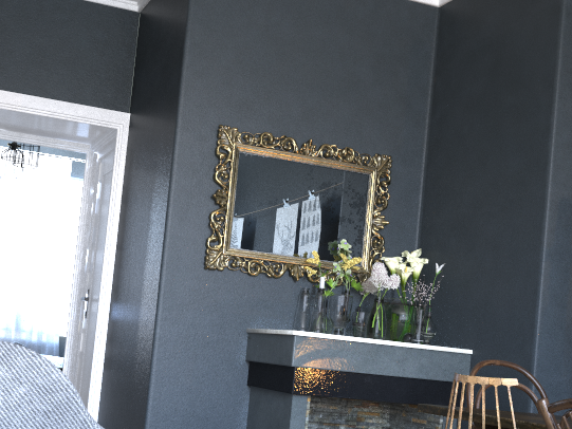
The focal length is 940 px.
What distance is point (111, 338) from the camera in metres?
5.64

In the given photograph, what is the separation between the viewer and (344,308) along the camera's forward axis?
16.3ft

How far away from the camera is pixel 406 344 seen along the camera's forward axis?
15.3ft

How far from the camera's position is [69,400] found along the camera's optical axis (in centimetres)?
261

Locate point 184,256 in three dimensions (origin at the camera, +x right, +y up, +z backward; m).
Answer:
(-0.53, -0.22, -4.88)

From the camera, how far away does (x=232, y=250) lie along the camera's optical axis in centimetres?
496

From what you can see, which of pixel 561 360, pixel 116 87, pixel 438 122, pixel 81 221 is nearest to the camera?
pixel 561 360

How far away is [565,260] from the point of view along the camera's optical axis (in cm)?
448

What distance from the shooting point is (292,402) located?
14.6 ft

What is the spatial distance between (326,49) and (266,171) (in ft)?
2.60

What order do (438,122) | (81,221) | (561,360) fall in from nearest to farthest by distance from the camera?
(561,360) < (438,122) < (81,221)

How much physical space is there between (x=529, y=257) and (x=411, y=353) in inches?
28.6

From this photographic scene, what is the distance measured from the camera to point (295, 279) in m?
5.07

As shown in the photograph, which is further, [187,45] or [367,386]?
[187,45]

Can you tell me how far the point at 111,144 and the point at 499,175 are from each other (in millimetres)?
2770

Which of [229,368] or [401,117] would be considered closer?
[229,368]

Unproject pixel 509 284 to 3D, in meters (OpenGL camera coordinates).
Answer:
(1.08, -0.34, -4.62)

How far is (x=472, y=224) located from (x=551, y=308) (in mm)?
729

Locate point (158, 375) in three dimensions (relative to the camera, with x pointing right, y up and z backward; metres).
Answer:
(-0.66, -0.83, -4.75)

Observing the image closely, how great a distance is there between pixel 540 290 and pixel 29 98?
10.6ft

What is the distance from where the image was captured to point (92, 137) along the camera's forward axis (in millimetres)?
6573

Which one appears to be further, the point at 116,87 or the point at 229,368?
the point at 116,87

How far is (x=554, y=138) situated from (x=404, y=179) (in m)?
1.11
